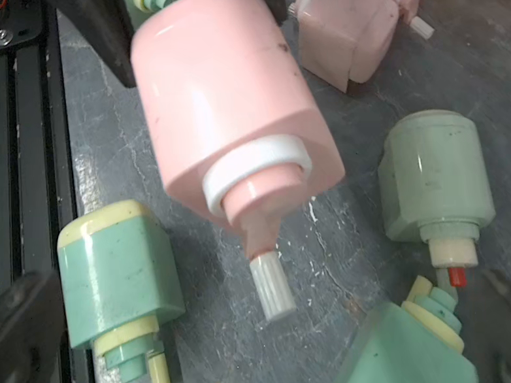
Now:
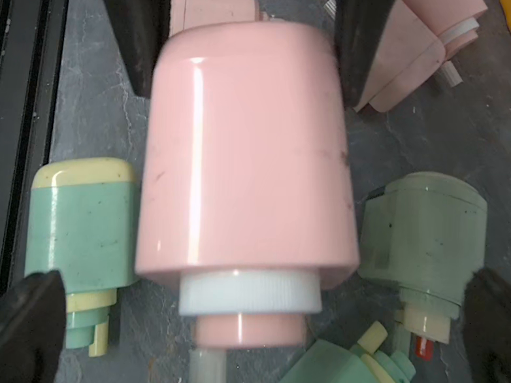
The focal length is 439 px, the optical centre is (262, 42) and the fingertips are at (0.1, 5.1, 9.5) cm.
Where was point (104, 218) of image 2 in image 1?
[126, 253]
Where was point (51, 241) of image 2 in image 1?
[84, 289]
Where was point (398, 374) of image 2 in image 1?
[436, 307]
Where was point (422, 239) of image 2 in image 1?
[419, 173]
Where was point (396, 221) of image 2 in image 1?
[396, 169]
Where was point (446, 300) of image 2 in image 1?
[460, 222]
